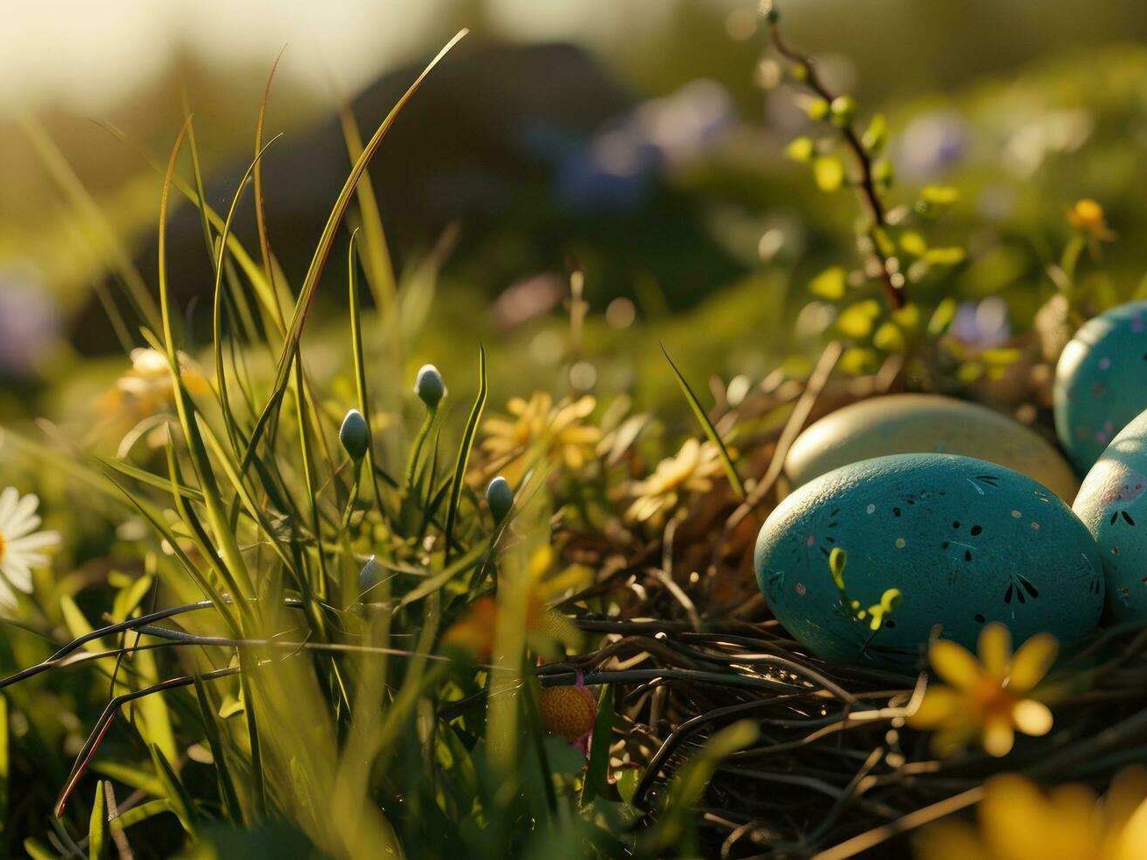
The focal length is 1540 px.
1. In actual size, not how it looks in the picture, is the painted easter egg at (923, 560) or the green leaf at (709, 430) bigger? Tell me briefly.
The bigger one is the painted easter egg.
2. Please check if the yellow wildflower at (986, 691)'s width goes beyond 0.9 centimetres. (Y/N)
Y
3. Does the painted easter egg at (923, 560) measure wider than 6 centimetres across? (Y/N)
N
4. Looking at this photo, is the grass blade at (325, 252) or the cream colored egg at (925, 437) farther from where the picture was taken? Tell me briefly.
The cream colored egg sits farther back.
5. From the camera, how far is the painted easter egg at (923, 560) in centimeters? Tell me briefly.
It's 25.9 centimetres away.
